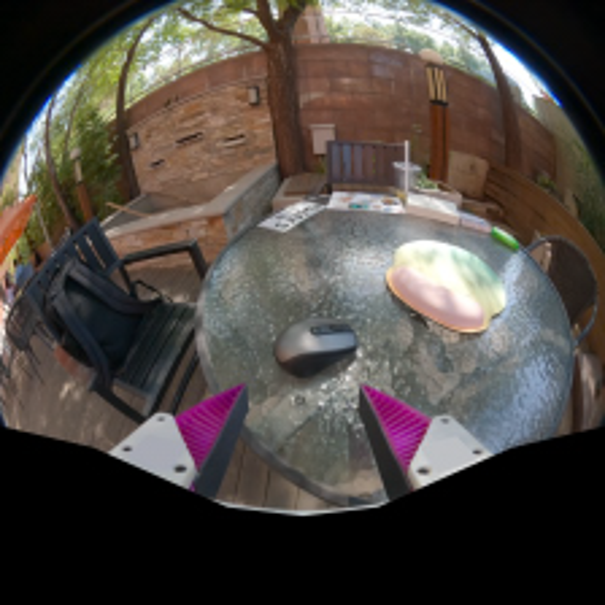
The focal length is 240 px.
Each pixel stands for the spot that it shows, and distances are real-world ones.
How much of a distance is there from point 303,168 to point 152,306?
3003mm

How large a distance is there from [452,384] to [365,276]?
0.697ft

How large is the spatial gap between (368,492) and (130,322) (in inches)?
36.08

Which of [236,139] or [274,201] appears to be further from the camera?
[236,139]

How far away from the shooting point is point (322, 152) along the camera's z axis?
9.059ft

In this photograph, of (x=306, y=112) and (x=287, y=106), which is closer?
(x=287, y=106)

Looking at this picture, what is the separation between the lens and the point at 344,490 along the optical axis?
15.3 centimetres

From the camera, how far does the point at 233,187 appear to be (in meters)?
2.021

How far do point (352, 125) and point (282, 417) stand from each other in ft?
11.578

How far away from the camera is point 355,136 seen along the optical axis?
104.21 inches

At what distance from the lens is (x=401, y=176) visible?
1.934 ft

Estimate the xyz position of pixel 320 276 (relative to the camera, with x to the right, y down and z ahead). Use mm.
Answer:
(27, -40, 373)

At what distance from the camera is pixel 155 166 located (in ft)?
9.316

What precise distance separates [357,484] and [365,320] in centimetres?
20.2

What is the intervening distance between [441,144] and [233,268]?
2.352 metres

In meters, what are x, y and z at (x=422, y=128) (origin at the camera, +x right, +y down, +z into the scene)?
(1.725, -2.498, 2.340)

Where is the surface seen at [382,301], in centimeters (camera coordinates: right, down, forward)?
(11.2, -0.1, 32.2)

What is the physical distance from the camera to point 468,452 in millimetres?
61

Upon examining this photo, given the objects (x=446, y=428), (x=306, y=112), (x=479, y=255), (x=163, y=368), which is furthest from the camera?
(x=306, y=112)

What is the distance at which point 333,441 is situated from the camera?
0.192 metres

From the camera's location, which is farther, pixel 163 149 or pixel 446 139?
pixel 163 149

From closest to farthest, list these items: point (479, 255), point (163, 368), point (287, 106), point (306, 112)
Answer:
point (479, 255)
point (163, 368)
point (287, 106)
point (306, 112)

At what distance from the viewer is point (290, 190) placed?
2.325 m
